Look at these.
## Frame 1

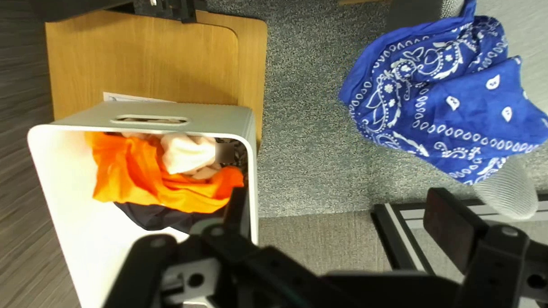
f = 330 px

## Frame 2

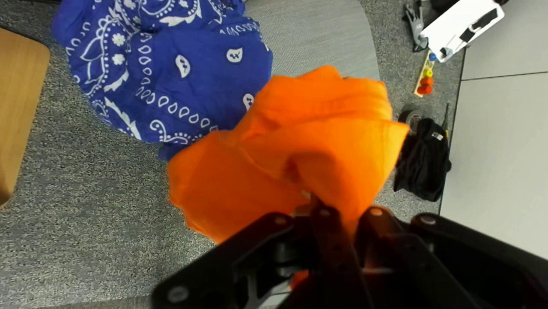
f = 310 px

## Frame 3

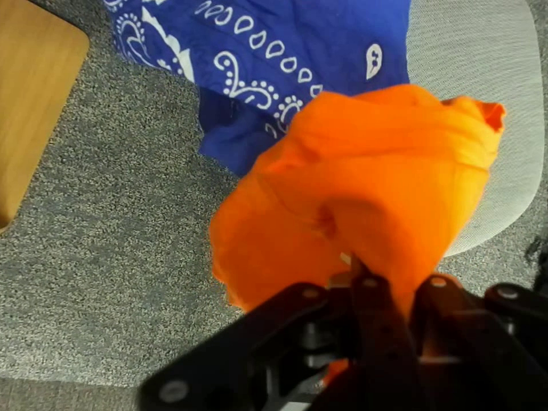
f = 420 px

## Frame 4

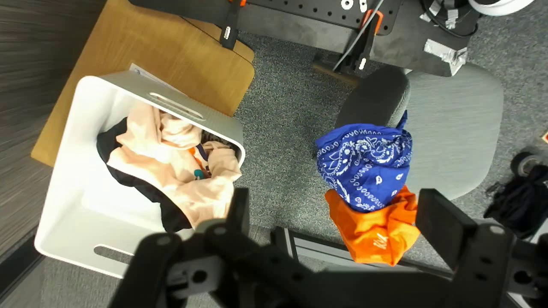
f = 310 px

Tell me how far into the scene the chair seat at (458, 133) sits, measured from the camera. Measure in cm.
I'd say 94.3 centimetres.

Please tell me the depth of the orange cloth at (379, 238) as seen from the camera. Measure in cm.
The orange cloth at (379, 238) sits about 63.2 centimetres away.

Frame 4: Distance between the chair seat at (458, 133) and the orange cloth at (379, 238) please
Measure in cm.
Best guess: 51.7 centimetres.

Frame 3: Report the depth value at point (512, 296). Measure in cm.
Around 11.5 centimetres.

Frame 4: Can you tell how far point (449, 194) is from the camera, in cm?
About 101.9 centimetres.

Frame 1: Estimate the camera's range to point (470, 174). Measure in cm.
It's roughly 42.9 centimetres from the lens.

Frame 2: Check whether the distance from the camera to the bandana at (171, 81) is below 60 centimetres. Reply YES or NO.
YES

